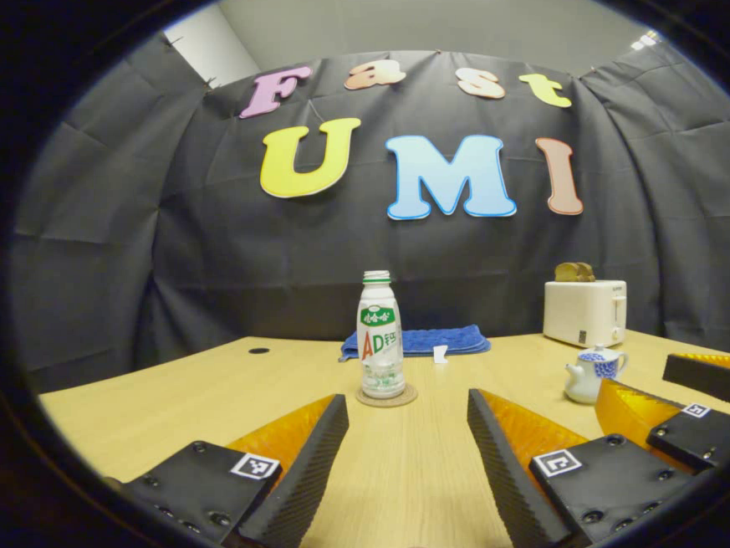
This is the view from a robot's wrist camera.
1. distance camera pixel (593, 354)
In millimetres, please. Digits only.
239
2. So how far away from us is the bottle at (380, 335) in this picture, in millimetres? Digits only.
349
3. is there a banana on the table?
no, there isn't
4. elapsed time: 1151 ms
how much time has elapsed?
1151 ms have elapsed.
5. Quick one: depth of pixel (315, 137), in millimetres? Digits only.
764
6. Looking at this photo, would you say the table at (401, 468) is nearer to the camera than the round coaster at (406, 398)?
yes
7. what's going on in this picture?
black and orange gripper fingers reach over a wooden table with a bottle on a coaster, a blue towel, a toaster and a little teapot, in front of a black curtain with colourful letters.
